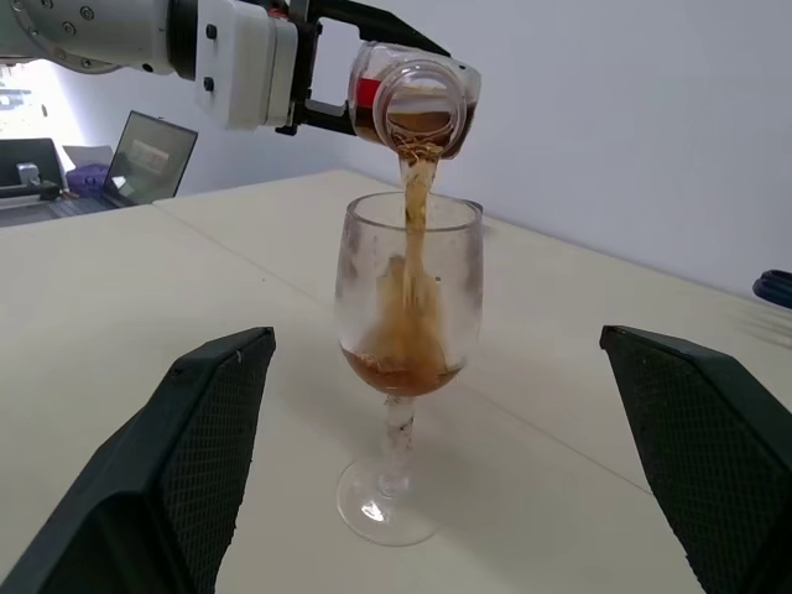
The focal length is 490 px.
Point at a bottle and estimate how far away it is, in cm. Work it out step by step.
Position in the image: (411, 95)
Endpoints: (349, 85), (473, 117)
Size in the image = √((473 − 349)² + (117 − 85)²) = 128 px
Real size ≈ 5.5 cm
Distance = focal length × real size ÷ size in the image = 490 × 5.5 ÷ 128 = 21.1 cm
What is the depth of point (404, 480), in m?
0.25
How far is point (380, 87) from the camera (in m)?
0.20
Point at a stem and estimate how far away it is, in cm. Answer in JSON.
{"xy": [397, 446], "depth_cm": 23.1}
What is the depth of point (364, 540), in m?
0.24
